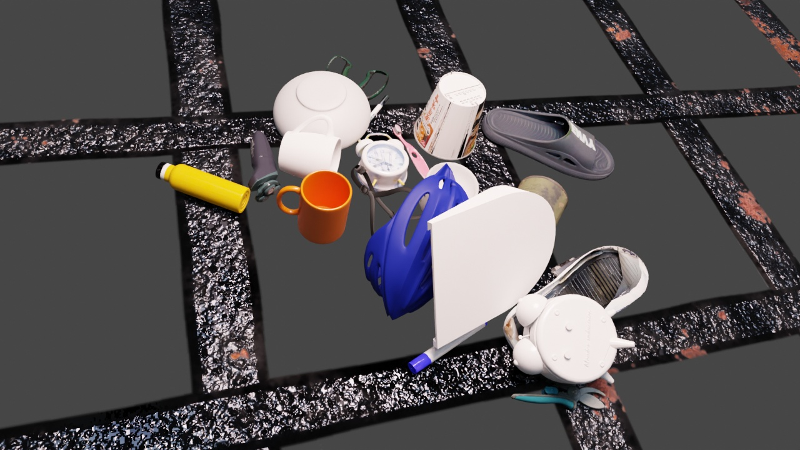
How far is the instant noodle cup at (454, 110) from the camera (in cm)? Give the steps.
Endpoints: (476, 77), (432, 156)
Real size ≈ 16.5 cm
Size in the image = √((476 − 432)² + (156 − 77)²) = 90 px
Focal length ≈ 570 px
Distance = focal length × real size / size in the image = 570 × 16.5 / 90 = 104.5 cm
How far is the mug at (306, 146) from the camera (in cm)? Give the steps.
Endpoints: (279, 147), (342, 148)
Real size ≈ 10.5 cm
Size in the image = √((342 − 279)² + (148 − 147)²) = 63 px
Distance = focal length × real size / size in the image = 570 × 10.5 / 63 = 95.0 cm
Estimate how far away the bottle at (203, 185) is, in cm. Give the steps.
Endpoints: (156, 168), (248, 202)
Real size ≈ 15.4 cm
Size in the image = √((248 − 156)² + (202 − 168)²) = 98 px
Distance = focal length × real size / size in the image = 570 × 15.4 / 98 = 89.6 cm
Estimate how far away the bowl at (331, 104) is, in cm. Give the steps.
Endpoints: (272, 109), (370, 109)
Real size ≈ 17.5 cm
Size in the image = 370 − 272 = 98 px
Distance = focal length × real size / size in the image = 570 × 17.5 / 98 = 101.8 cm
